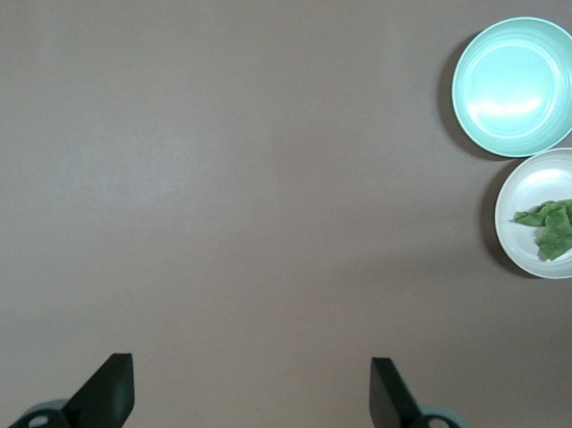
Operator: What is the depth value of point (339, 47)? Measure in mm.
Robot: I'd say 612 mm.
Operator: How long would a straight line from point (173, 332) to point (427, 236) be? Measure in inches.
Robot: Best guess: 17.1 in.
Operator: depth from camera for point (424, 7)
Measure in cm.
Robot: About 60.9 cm from the camera.
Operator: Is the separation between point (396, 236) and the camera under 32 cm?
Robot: No
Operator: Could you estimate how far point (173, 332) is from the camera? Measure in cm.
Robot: Maybe 64.2 cm.
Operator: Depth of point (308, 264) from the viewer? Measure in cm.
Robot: About 63.6 cm.
